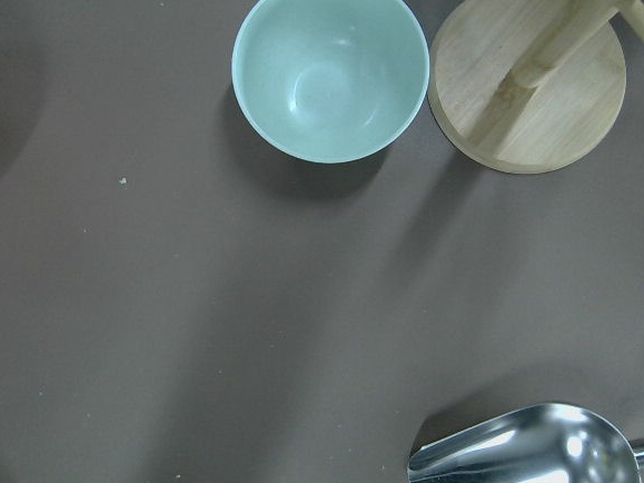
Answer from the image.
The spot at (x=433, y=9) sits 0.407m from the camera.
The Euclidean distance from the spot at (x=21, y=462) to the spot at (x=214, y=412) measures 0.152m.
Measured from the camera, the spot at (x=432, y=246) is 0.395m away.
Along the camera's viewing axis, the spot at (x=466, y=180) is 0.398m out.
The distance from the camera to the spot at (x=21, y=462) is 0.390m.
In camera coordinates, the spot at (x=214, y=412) has a depth of 0.390m.
